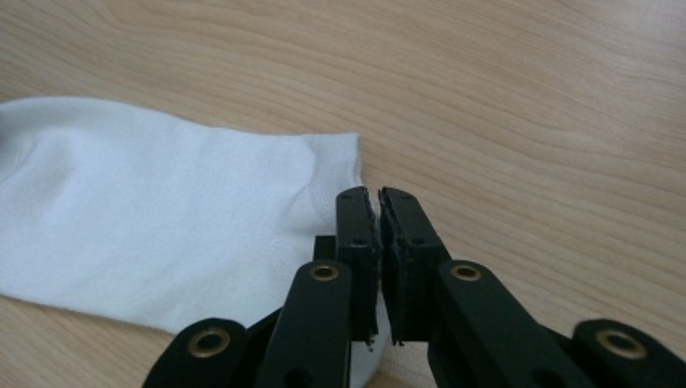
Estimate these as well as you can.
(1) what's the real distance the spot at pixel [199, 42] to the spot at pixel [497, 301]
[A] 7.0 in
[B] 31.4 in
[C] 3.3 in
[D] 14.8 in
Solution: A
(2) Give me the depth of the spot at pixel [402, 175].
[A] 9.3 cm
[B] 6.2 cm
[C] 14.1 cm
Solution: C
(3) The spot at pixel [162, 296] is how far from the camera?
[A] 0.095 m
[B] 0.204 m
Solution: A
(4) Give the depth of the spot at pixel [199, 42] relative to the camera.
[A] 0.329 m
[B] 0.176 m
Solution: B
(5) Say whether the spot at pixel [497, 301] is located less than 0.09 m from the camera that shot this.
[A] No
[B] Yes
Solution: B
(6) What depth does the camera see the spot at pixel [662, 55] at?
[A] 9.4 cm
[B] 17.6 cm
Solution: B
